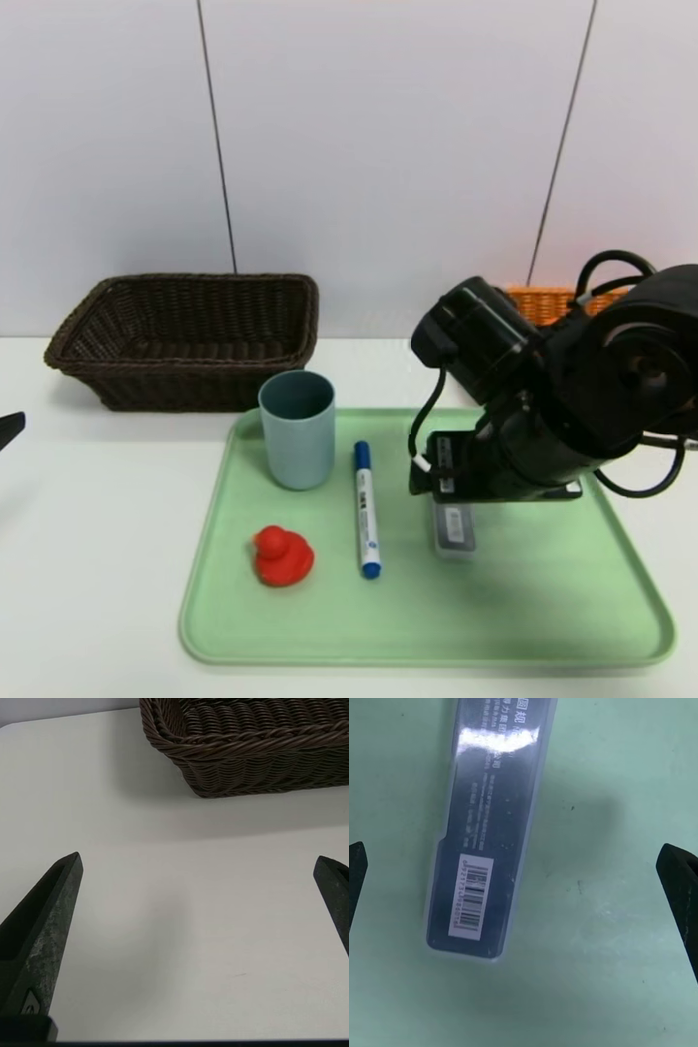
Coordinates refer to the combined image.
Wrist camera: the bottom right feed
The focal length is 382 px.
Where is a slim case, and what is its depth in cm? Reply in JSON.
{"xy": [489, 812], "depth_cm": 14.3}
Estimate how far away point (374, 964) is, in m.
0.174
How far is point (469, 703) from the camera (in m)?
0.135
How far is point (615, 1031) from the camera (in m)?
0.174
